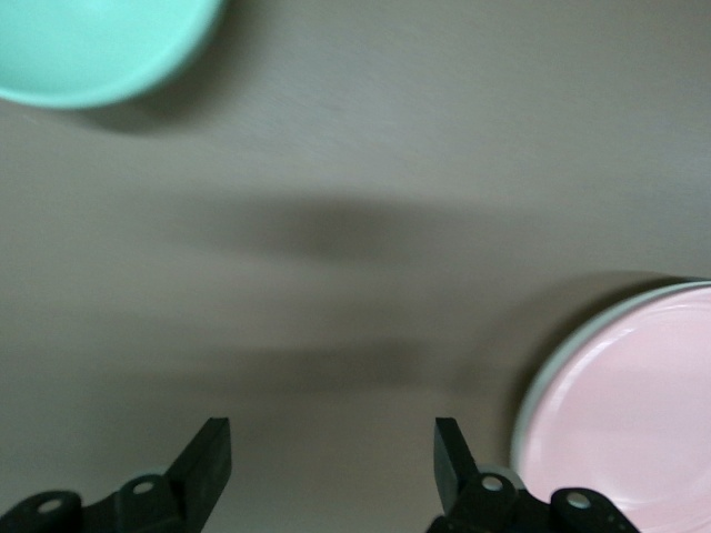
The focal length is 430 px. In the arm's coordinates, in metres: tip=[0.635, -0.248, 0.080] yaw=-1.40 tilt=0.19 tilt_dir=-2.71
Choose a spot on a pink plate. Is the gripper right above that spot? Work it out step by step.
Pink plate: pixel (633, 422)
Where the gripper would land: (333, 336)
Offset right in the picture ≈ 0.188 m
Offset up in the picture ≈ -0.064 m
Picture right, in the arm's axes = (cos(yaw), sin(yaw)) = (cos(-1.40), sin(-1.40)) = (0.170, -0.985)
Picture up, in the arm's axes = (-sin(yaw), cos(yaw)) = (0.985, 0.170)
Move = offset right × picture right + offset up × picture up = 0.188 × (0.170, -0.985) + (-0.064) × (0.985, 0.170) = (-0.031, -0.196) m
Goal = tip + move = (0.635, -0.248) + (-0.031, -0.196) = (0.604, -0.444) m
Distance to move = √((-0.031)² + (-0.196)²) = 0.198 m
Lined up (within 0.02 m)? 0.198 ≥ 0.02, so no
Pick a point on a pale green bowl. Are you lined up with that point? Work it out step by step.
Pale green bowl: pixel (90, 46)
Where the gripper would land: (333, 336)
Offset right in the picture ≈ -0.104 m
Offset up in the picture ≈ 0.152 m
Picture right, in the arm's axes = (cos(yaw), sin(yaw)) = (cos(-1.40), sin(-1.40)) = (0.170, -0.985)
Picture up, in the arm's axes = (-sin(yaw), cos(yaw)) = (0.985, 0.170)
Move = offset right × picture right + offset up × picture up = -0.104 × (0.170, -0.985) + 0.152 × (0.985, 0.170) = (0.132, 0.128) m
Goal = tip + move = (0.635, -0.248) + (0.132, 0.128) = (0.767, -0.120) m
Distance to move = √(0.132² + 0.128²) = 0.184 m
Lined up (within 0.02 m)? 0.184 ≥ 0.02, so no
